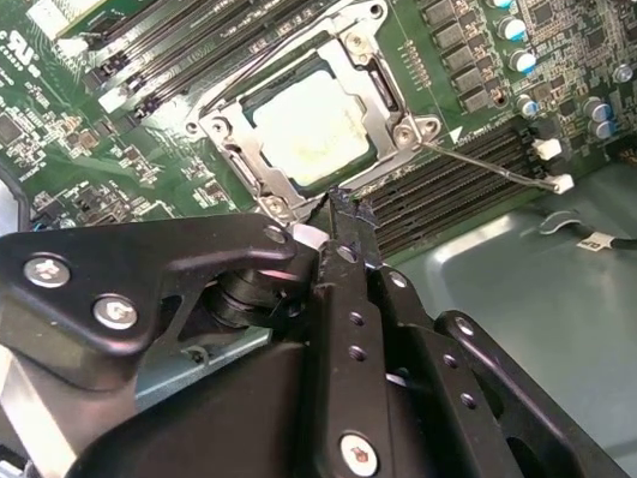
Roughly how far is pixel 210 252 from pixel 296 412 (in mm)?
37

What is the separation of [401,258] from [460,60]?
0.341 ft

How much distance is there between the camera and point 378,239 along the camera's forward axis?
0.824 feet

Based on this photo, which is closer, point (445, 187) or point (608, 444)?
point (608, 444)

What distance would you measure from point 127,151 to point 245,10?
0.085 m

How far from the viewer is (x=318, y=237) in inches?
5.28

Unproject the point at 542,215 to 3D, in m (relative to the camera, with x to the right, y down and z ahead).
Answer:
(0.111, -0.012, 0.236)

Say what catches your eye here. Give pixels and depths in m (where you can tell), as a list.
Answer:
- thin wire locking lever (502, 172)
- cpu cover (380, 82): 0.205 m

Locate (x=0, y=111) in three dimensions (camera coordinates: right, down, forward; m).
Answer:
(-0.143, -0.058, 0.211)

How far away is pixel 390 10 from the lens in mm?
193

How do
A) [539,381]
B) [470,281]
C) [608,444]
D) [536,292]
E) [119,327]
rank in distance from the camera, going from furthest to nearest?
[470,281]
[536,292]
[539,381]
[608,444]
[119,327]

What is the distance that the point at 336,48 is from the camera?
0.196 meters

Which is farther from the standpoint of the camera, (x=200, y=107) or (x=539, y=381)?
(x=200, y=107)

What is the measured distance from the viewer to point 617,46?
20.4 cm

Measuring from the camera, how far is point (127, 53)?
0.195m

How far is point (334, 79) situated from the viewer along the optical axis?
0.202 meters

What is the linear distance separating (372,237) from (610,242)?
0.121 meters

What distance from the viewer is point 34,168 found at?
22.6 centimetres
